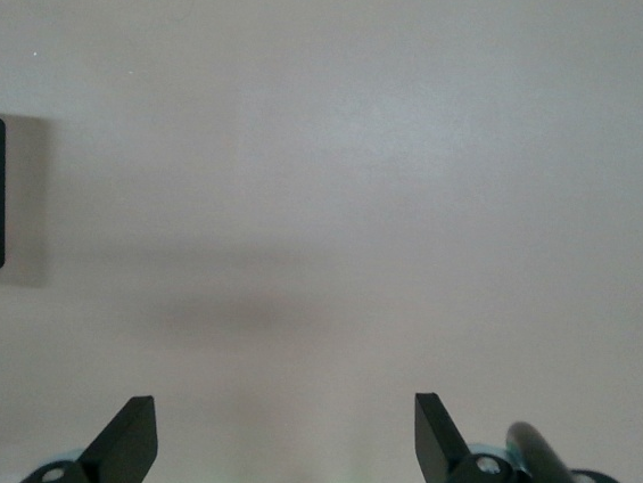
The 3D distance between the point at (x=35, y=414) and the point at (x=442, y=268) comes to 26 in.
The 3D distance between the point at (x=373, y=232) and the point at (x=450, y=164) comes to 6 in.
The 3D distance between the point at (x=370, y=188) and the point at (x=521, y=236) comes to 9 in.
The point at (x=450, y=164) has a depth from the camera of 25 in.
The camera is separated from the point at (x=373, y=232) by 25 in.
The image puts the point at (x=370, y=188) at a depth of 25 in.
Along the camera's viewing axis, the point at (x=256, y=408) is 27 in out.
